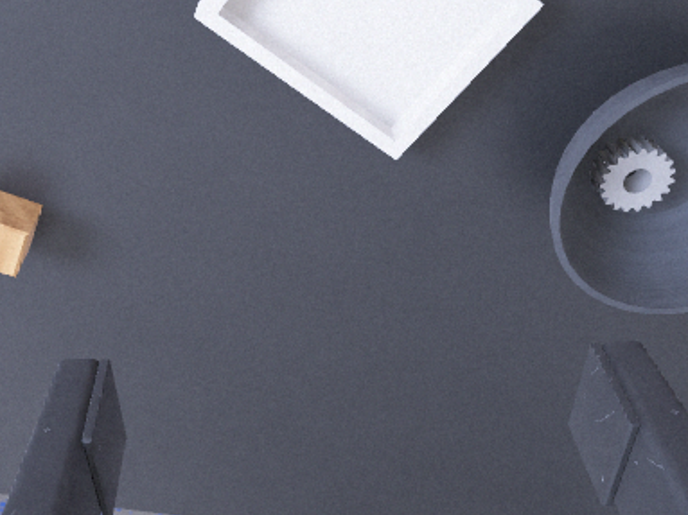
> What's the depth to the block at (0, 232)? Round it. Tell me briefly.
It's roughly 31 cm from the lens.
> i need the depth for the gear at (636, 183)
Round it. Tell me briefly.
About 34 cm.
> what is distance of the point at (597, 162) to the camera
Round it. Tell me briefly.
The camera is 34 cm from the point at (597, 162).
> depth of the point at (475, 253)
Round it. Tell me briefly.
It's 37 cm away.
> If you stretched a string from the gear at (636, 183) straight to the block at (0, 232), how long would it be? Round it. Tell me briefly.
Around 27 cm, point to point.
